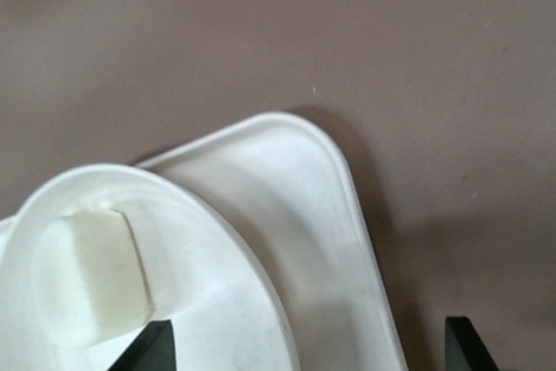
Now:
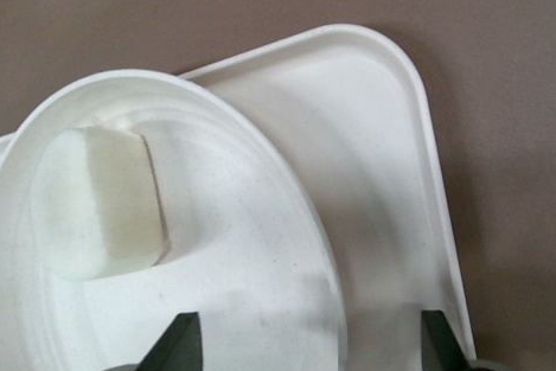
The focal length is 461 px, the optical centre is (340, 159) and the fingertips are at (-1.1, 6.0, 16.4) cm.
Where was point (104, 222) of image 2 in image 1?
[93, 298]
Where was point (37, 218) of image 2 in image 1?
[37, 297]
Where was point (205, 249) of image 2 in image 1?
[185, 308]
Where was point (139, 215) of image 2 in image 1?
[124, 285]
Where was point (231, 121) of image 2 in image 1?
[189, 203]
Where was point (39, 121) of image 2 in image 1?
[33, 209]
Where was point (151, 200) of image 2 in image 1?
[134, 270]
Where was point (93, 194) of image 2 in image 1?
[81, 275]
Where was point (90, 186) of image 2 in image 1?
[78, 268]
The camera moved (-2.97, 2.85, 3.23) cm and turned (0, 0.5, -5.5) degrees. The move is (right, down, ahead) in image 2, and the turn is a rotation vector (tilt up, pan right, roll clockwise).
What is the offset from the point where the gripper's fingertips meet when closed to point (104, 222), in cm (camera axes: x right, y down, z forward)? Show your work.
Same point in image 1: (93, 298)
Lens distortion: small
With the camera's turn undone = (93, 298) rotated by (0, -0.5, 5.5) degrees = (76, 274)
Disparity in y = 274 - 222 = 52 px
Pixels from centre = 274 - 159 = 115 px
Depth = (focal length × move down - pixels from centre × move ahead) / disparity = (461 × 2.85 - 115 × 3.23) / 52 = (1313.85 - 371.45) / 52 = 942.4 / 52 = 18.1 cm
Right of the camera = (x - centre x) × depth / focal length = (104 - 340) × 18.1 / 461 = -9.3 cm
Down from the camera = (y - centre y) × depth / focal length = (222 - 159) × 18.1 / 461 = 2.5 cm
Offset = (right, down, depth) - fingertips = (-9.3, 2.5, 18.1) - (-1.1, 6.0, 16.4) = (-8.2, -3.5, 1.7) cm
If I closed now, would that point be between the fingertips? no
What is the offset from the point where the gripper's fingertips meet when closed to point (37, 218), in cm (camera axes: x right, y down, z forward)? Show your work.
Same point in image 1: (37, 297)
Lens distortion: small
With the camera's turn undone = (37, 297) rotated by (0, -0.5, 5.5) degrees = (19, 268)
Disparity in y = 268 - 218 = 50 px
Pixels from centre = 268 - 159 = 109 px
Depth = (focal length × move down - pixels from centre × move ahead) / disparity = (461 × 2.85 - 109 × 3.23) / 50 = (1313.85 - 352.07) / 50 = 961.78 / 50 = 19.2 cm
Right of the camera ≈ -12.8 cm
Down from the camera ≈ 2.5 cm
Offset = (right, down, depth) - fingertips = (-12.8, 2.5, 19.2) - (-1.1, 6.0, 16.4) = (-11.7, -3.5, 2.8) cm
If I closed now, would that point be between the fingertips? no
